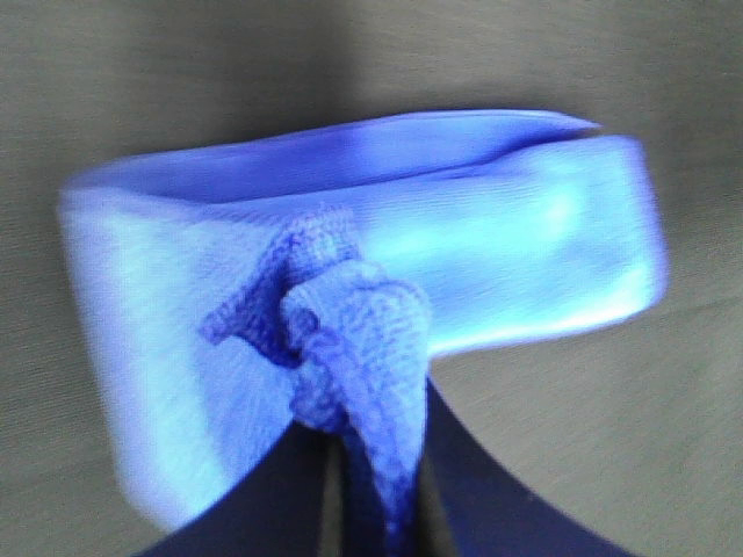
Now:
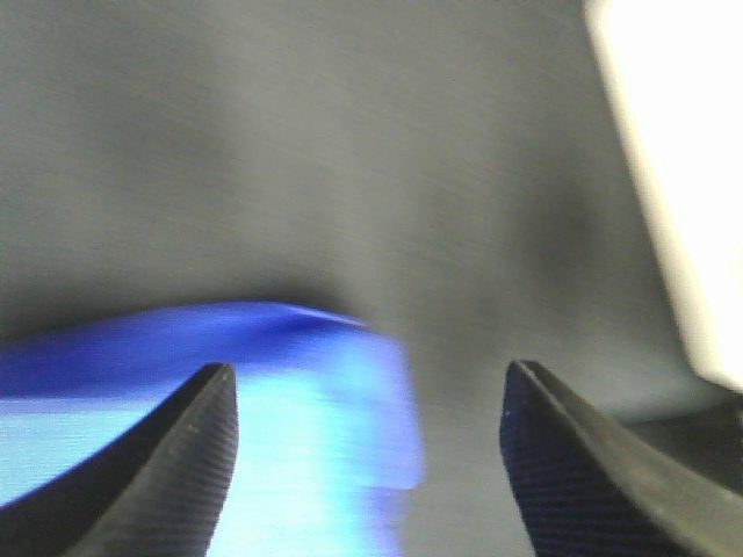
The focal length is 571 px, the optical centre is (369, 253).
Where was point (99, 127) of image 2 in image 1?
out of view
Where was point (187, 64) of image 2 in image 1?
out of view
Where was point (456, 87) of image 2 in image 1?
out of view
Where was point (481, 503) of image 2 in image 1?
[694, 366]
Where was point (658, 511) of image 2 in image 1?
on the gripper
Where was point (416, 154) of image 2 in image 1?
out of view
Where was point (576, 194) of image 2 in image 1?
out of view
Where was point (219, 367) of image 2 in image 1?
on the gripper
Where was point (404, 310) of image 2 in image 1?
[629, 128]
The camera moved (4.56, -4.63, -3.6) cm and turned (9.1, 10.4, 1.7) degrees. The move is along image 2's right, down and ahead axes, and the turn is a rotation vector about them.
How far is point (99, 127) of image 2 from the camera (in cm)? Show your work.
In image 1: out of view, so can't triangulate
Depth by eye ≈ 23.9 cm
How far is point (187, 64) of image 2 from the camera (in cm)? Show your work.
In image 1: out of view, so can't triangulate
Depth by eye ≈ 25.6 cm
